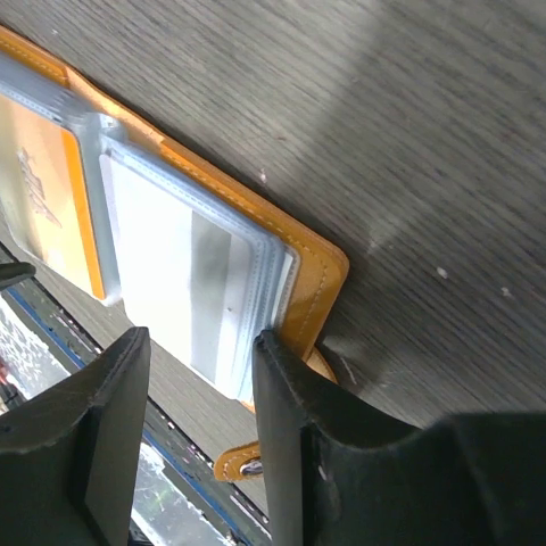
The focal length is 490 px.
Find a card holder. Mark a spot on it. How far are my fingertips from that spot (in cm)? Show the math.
Where the fingertips would meet: pixel (198, 338), depth ≈ 14.9 cm
Card holder: pixel (41, 130), depth ≈ 14.7 cm
Ahead = object depth − fingertip depth = 14.7 − 14.9 = -0.2 cm
Right of the fingertips ≈ -4.7 cm
Down from the fingertips ≈ -6.3 cm
Total distance = √(ahead² + right² + down²) = √((-0.2)² + (-4.7)² + (-6.3)²) = 7.9 cm
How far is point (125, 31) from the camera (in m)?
0.119
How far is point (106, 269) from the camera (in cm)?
18.6
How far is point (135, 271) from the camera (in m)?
0.170
